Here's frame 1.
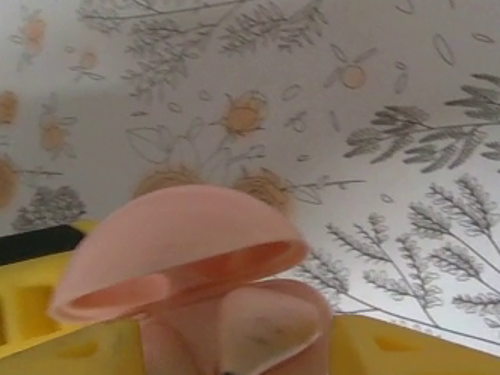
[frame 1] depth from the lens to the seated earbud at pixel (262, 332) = 10.3 cm
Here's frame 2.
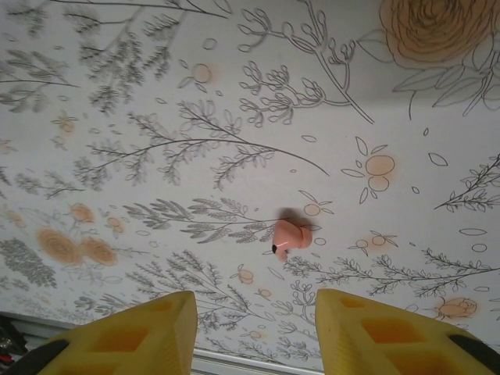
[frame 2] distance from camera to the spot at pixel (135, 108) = 16.1 cm
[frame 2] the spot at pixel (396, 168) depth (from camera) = 14.3 cm
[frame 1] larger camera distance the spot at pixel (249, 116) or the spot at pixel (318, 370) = The spot at pixel (249, 116)
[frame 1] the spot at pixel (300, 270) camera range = 23.2 cm
